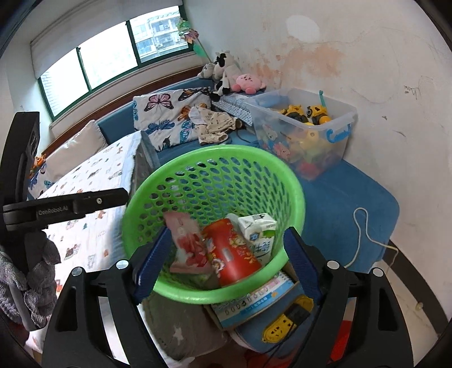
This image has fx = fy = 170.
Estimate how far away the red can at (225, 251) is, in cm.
27.5
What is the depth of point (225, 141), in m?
0.96
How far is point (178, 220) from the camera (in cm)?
32.6
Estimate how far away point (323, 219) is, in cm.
49.0
